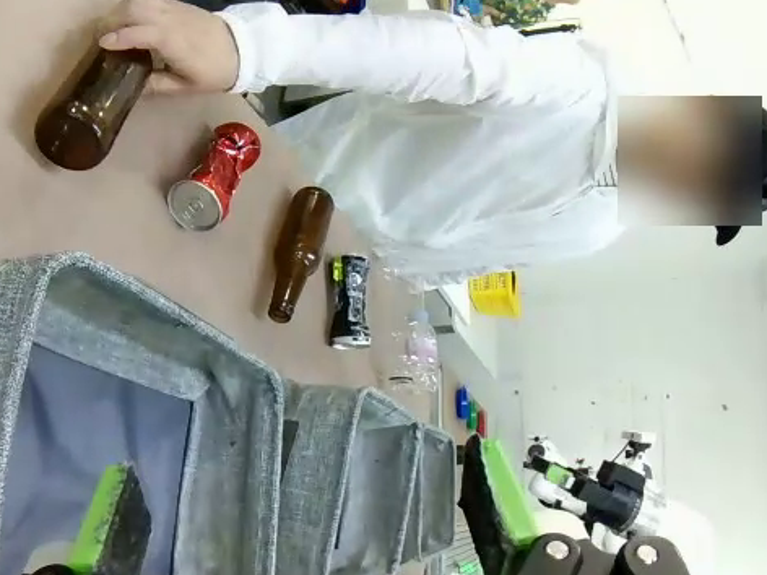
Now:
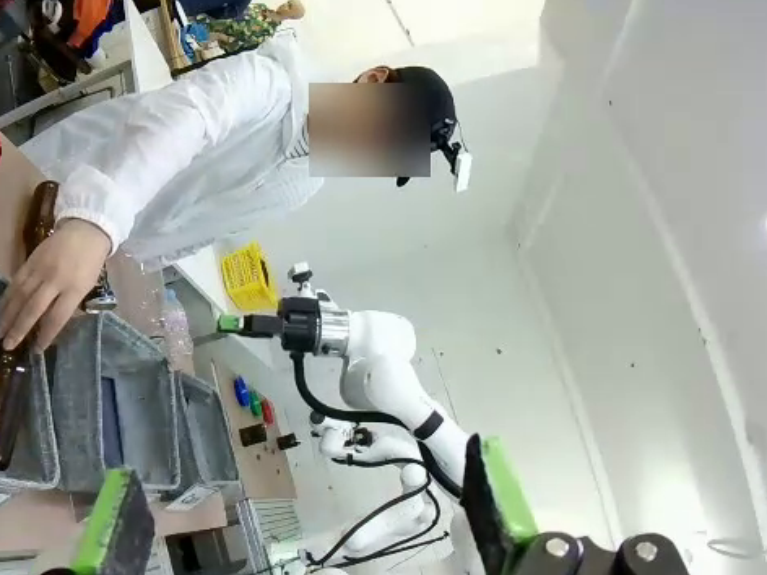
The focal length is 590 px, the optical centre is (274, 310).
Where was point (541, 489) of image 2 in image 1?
[725, 567]
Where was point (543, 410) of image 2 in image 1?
[750, 483]
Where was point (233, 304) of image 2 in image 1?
[472, 310]
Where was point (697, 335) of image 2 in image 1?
out of view
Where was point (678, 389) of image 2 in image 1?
out of view
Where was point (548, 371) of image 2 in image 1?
[766, 441]
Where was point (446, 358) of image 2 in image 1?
[670, 403]
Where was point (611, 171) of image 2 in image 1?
out of view
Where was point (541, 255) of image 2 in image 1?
out of view
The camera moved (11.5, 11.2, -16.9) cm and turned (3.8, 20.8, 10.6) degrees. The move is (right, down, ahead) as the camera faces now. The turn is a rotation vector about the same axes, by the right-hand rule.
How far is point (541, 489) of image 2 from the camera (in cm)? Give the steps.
Same point in image 1: (725, 567)
Lens distortion: too large to triangulate
Depth: about 303.2 cm
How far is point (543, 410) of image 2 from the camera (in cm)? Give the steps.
Same point in image 1: (750, 483)
Lens distortion: too large to triangulate
Depth: about 316.1 cm
